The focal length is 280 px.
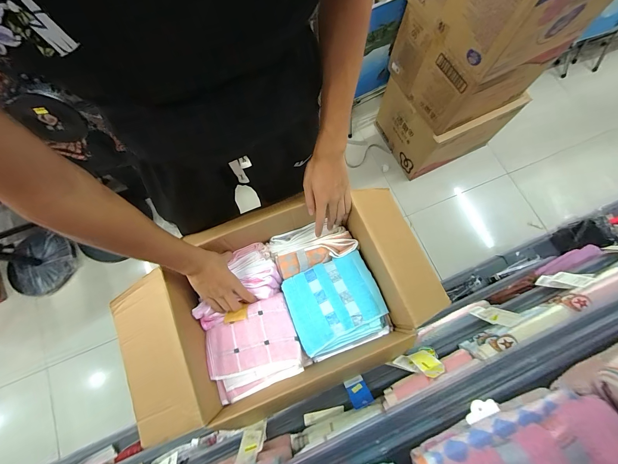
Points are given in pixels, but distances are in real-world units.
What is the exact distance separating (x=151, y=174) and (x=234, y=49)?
0.246 meters

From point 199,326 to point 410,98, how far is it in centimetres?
112.9

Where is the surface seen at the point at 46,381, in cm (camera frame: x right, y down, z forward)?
(-116.3, 66.3, 124.3)

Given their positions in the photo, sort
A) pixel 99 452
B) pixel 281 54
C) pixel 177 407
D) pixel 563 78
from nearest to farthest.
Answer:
pixel 281 54, pixel 177 407, pixel 99 452, pixel 563 78

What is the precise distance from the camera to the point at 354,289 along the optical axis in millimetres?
609

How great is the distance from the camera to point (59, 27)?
0.205 metres

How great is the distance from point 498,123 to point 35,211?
1565mm

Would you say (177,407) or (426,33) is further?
(426,33)

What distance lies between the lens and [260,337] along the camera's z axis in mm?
602

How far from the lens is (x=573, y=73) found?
1602 mm

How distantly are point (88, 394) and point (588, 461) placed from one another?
66.15 inches

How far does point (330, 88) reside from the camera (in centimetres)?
42.8

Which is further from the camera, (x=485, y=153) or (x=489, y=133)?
(x=485, y=153)

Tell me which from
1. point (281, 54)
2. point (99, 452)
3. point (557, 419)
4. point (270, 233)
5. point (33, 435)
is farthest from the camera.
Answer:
point (33, 435)

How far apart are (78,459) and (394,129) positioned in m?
1.880

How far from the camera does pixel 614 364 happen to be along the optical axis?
0.307m

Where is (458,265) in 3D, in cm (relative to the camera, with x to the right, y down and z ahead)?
(87.7, 19.7, 164.0)

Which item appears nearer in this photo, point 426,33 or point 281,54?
point 281,54

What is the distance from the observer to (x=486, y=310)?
63.3 cm

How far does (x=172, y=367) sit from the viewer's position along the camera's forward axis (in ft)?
1.662

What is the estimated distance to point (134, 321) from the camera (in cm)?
55.8

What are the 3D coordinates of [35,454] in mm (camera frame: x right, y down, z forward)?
(-1075, 874, 1101)

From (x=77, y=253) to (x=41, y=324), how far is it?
342mm
